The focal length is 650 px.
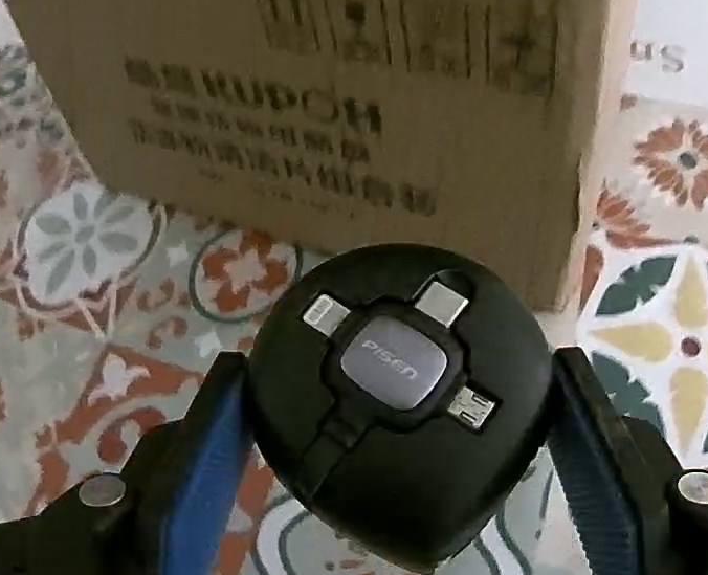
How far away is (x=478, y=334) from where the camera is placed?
0.106 meters

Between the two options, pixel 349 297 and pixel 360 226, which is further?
pixel 360 226

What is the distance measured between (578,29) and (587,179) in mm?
51

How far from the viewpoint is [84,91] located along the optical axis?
243 millimetres

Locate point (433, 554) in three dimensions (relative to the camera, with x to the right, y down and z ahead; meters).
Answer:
(0.012, 0.044, 0.098)

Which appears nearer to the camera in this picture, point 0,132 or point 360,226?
point 360,226

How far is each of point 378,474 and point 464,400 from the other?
18 mm

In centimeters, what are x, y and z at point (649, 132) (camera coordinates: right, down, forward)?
(14.3, -7.2, 28.2)

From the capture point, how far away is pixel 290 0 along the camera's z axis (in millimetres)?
157

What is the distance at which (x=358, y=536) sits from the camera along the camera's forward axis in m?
0.102

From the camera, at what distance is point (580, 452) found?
95 millimetres

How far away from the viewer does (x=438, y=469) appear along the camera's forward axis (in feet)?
0.319

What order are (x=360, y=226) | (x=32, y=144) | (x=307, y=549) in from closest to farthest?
1. (x=307, y=549)
2. (x=360, y=226)
3. (x=32, y=144)

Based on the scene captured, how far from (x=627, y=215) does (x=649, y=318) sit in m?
0.052

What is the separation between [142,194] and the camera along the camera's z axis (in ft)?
0.977

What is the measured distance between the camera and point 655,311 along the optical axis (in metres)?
0.231

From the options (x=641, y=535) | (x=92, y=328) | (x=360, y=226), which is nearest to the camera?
(x=641, y=535)

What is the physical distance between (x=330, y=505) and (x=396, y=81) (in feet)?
0.371

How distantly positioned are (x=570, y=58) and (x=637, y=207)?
14.3cm

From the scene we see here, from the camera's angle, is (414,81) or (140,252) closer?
(414,81)

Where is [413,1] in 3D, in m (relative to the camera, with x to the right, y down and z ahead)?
(0.014, -0.067, 0.142)

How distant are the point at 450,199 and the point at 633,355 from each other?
0.304 feet

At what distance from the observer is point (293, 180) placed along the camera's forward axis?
23.1cm
